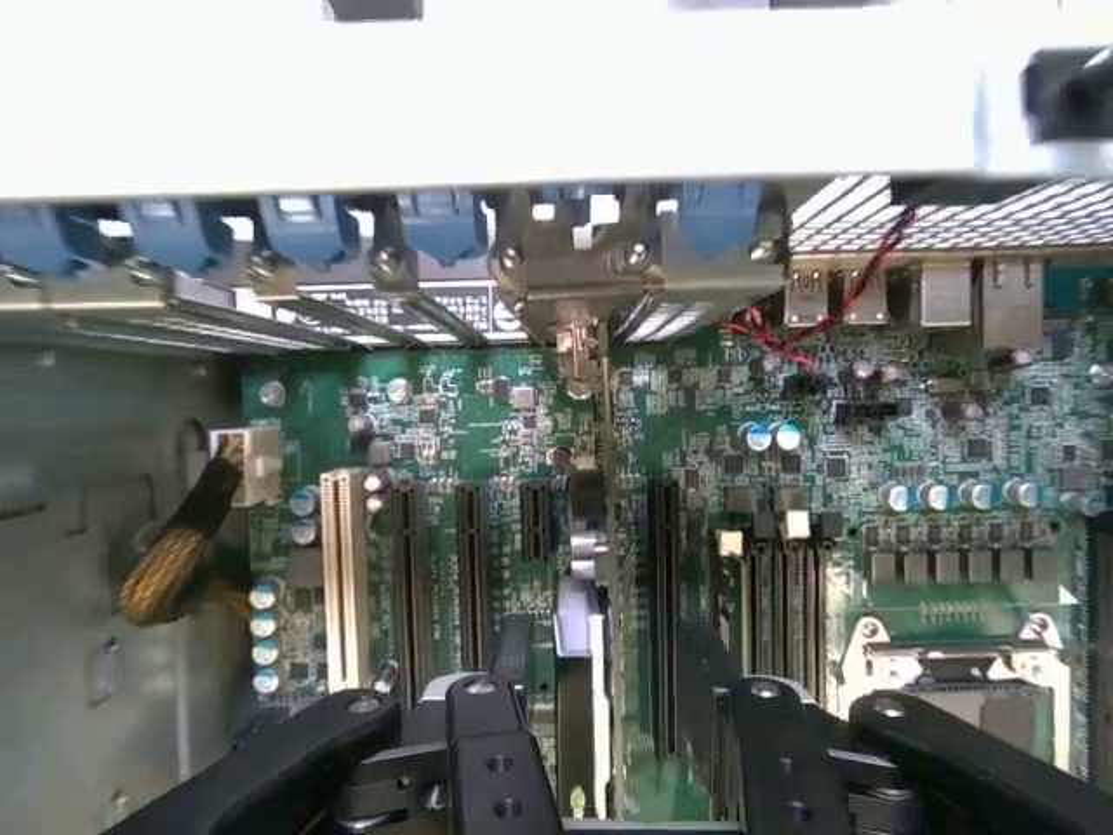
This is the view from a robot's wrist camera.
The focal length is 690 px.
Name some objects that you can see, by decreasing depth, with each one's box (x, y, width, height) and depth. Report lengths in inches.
green motherboard: [243, 271, 870, 550], 8.4 in
black cable bundle: [120, 438, 130, 188], 6.2 in
blue plastic clip: [534, 184, 80, 42], 4.3 in
blue plastic clip: [0, 207, 106, 71], 4.0 in
blue plastic clip: [259, 195, 101, 76], 4.0 in
blue plastic clip: [120, 198, 115, 79], 4.0 in
blue plastic clip: [398, 190, 91, 76], 4.0 in
blue plastic clip: [676, 183, 86, 76], 3.9 in

